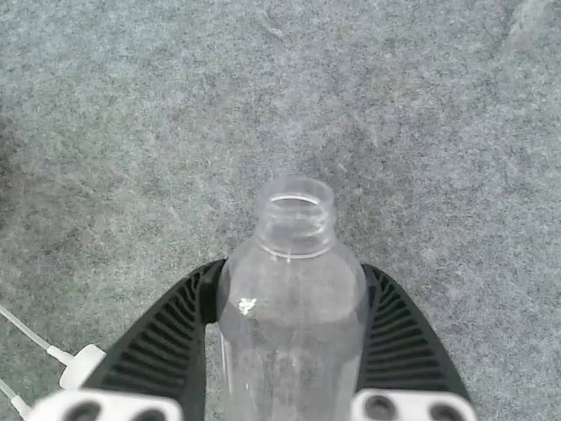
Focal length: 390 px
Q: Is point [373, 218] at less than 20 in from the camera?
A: Yes.
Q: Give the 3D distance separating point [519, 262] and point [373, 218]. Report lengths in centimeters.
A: 8.7 cm.
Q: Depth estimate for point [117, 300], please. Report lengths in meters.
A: 0.225 m.
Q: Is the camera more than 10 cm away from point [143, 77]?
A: Yes.
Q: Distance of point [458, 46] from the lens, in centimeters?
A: 26.8 cm.
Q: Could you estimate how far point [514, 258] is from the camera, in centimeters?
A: 23.2 cm.
